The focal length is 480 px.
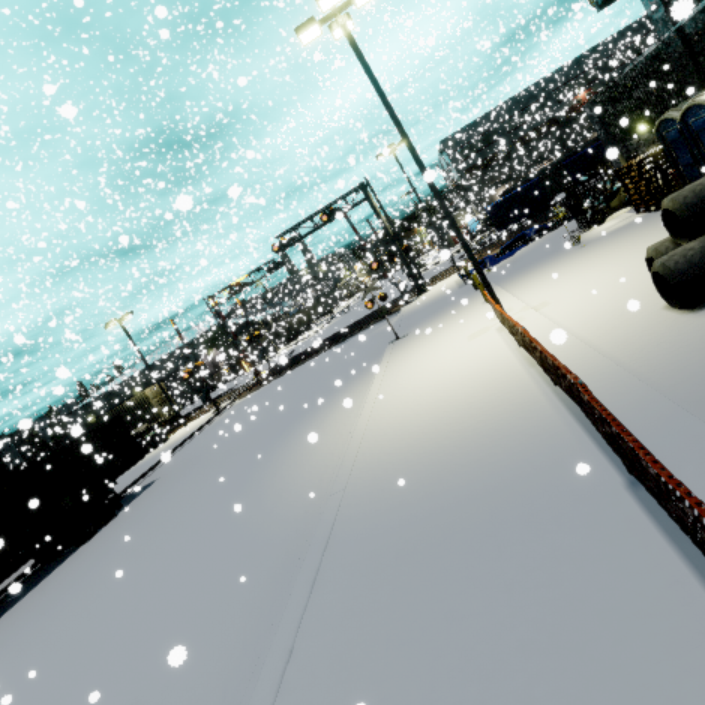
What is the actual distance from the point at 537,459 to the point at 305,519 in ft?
16.1

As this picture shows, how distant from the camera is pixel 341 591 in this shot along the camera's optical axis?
6016mm

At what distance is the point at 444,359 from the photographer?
1341 centimetres

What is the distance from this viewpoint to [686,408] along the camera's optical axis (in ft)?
18.3

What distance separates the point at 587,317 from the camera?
34.3 feet

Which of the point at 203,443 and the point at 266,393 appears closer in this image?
the point at 203,443

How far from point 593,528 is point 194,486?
51.4 feet

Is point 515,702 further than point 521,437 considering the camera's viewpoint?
No

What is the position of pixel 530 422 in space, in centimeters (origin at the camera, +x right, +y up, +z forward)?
(268, -103, 718)

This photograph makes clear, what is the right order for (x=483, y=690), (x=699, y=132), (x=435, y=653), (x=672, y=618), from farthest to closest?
(x=699, y=132) > (x=435, y=653) > (x=483, y=690) > (x=672, y=618)

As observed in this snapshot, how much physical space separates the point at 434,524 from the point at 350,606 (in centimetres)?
136

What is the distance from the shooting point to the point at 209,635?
7491 mm

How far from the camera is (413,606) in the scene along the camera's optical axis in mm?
5032

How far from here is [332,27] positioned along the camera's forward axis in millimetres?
13140

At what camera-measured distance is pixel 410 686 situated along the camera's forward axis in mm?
4165

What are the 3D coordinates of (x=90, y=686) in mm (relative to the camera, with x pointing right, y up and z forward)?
(-4081, -5193, 8191)

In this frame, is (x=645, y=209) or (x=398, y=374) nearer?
(x=398, y=374)

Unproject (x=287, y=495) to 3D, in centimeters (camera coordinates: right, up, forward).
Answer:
(-145, -319, 1122)

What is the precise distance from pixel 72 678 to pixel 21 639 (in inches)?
199

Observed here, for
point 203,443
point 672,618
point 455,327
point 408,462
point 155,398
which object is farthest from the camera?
point 155,398

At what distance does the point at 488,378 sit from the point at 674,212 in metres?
4.75

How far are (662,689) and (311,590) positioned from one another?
14.0ft

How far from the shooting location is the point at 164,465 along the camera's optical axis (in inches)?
1069
